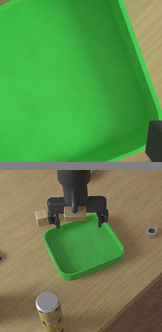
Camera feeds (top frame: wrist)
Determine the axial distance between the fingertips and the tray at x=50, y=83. Projected onto the approach axis, the distance from the fingertips to the tray at x=50, y=83 comes to 4.2 inches.
